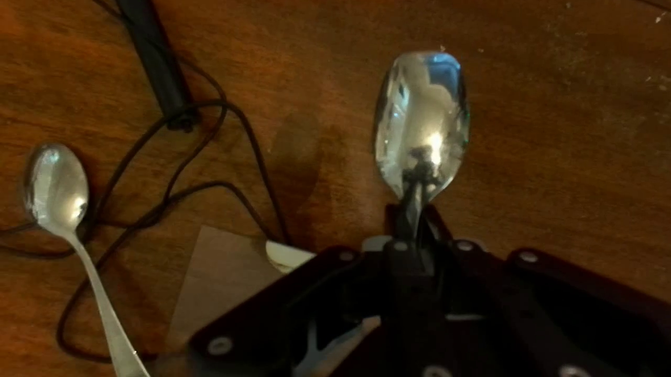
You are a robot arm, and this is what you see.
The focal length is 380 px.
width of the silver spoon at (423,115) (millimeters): 37
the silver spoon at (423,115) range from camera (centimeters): 15
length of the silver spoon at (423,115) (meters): 0.07
